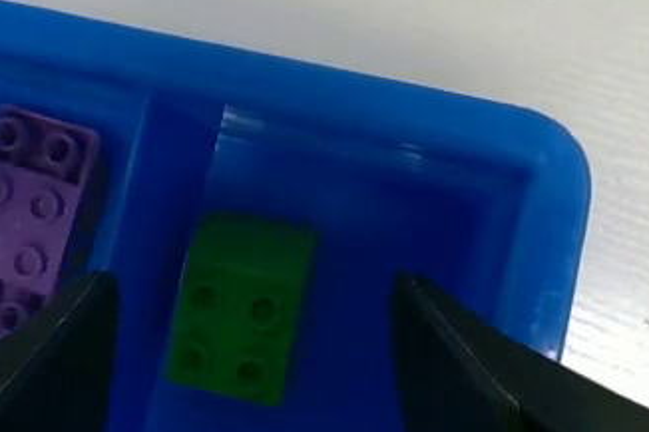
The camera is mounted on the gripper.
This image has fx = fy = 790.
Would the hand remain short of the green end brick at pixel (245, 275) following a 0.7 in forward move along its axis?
yes
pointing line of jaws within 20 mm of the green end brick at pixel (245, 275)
no
